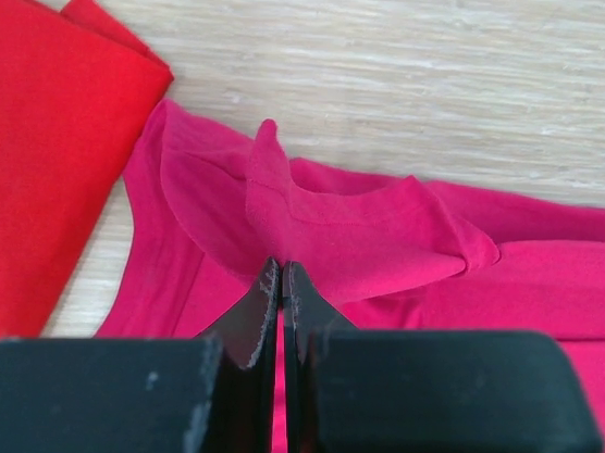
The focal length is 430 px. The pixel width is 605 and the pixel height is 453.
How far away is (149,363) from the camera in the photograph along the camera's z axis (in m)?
0.033

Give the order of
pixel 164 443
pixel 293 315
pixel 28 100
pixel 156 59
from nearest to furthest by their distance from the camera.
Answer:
pixel 164 443
pixel 293 315
pixel 28 100
pixel 156 59

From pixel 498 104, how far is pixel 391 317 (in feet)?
0.612

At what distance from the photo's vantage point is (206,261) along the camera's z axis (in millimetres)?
299

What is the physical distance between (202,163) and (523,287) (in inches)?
10.17

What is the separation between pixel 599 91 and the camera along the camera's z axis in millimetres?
345

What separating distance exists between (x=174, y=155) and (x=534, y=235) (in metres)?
0.273

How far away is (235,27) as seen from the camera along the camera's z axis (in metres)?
0.312

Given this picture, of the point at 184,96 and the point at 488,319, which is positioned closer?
the point at 184,96

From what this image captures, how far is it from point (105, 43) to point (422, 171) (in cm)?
24.0

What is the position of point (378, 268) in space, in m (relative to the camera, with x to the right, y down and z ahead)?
(0.048, 0.027, 0.277)

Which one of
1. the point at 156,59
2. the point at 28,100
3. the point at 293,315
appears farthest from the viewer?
the point at 156,59

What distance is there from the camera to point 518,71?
1.107ft

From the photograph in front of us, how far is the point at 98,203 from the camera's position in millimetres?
283

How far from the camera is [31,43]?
0.270 metres

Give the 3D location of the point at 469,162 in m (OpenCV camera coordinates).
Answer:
(0.129, -0.050, 0.331)

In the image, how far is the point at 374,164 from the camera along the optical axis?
32.3cm

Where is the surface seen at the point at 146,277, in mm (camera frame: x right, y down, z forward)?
(-109, 36, 296)

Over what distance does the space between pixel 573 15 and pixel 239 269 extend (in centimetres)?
33.5

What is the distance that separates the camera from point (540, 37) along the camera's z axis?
34.0 cm

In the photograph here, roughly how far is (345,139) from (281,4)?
0.112 m

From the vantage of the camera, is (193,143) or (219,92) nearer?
(193,143)

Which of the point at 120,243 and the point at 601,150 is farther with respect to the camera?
the point at 601,150
